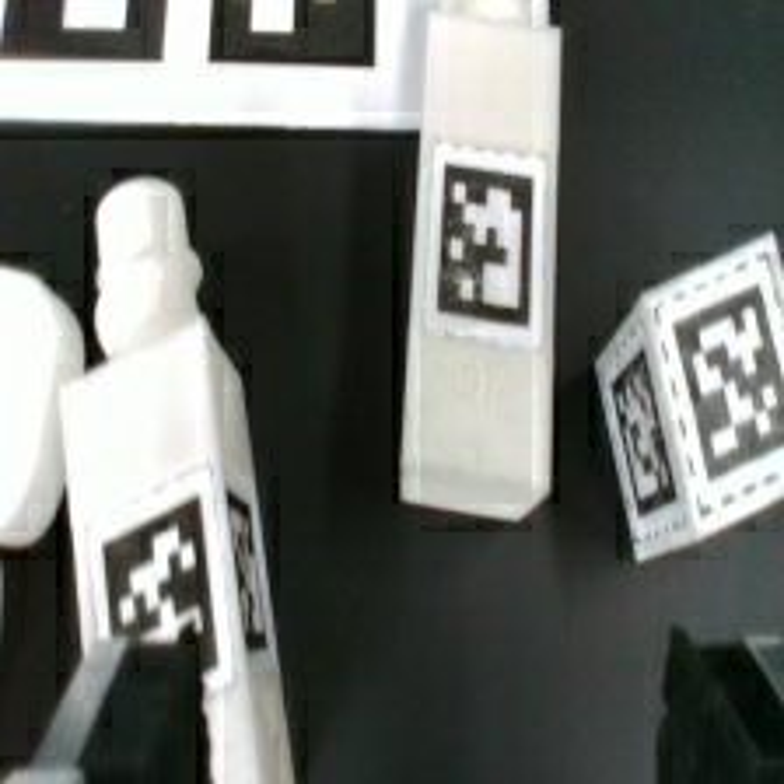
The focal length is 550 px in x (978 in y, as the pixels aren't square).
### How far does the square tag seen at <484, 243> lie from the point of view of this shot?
About 4.7 in.

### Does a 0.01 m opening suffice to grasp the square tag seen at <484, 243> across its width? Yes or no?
no

